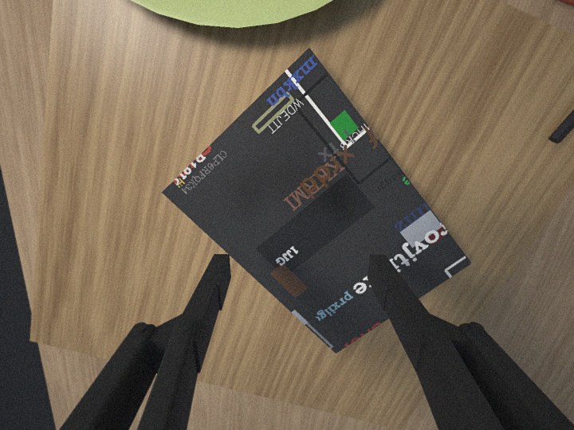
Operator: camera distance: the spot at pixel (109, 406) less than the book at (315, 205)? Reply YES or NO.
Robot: YES
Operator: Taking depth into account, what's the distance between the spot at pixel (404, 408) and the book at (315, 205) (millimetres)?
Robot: 254 mm
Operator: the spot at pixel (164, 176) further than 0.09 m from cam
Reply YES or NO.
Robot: YES
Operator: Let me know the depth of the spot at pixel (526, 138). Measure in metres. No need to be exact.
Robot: 0.21 m
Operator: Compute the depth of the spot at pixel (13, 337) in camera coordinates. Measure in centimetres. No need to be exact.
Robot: 115 cm
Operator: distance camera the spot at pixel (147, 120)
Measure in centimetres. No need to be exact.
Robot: 20 cm
